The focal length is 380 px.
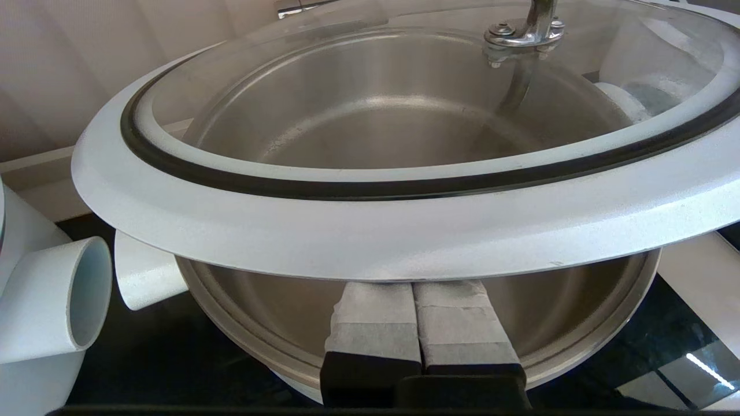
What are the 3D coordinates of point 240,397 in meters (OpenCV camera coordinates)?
(-0.093, 0.132, 0.272)

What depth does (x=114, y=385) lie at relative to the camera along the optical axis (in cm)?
27.9

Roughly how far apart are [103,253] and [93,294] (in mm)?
28

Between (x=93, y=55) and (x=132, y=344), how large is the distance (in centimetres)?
27.5

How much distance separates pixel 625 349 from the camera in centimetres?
30.5

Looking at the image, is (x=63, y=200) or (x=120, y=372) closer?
(x=120, y=372)

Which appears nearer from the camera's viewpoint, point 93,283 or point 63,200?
point 93,283

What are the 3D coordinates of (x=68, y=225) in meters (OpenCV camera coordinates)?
(-0.288, 0.010, 0.361)

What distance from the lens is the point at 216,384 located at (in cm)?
27.8

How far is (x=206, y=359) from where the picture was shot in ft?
0.947

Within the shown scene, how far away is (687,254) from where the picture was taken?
0.352m

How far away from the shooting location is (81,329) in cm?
23.3

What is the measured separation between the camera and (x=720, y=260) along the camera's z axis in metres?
0.349

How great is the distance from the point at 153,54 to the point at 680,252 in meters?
0.546

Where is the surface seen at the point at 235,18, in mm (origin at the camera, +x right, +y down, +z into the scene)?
(-134, -196, 376)

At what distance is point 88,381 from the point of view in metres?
0.280

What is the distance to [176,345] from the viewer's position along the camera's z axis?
11.62 inches

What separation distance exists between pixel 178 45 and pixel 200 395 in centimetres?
32.6

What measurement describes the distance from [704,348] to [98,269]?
466 millimetres

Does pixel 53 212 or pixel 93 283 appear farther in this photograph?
pixel 53 212

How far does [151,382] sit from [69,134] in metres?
0.300
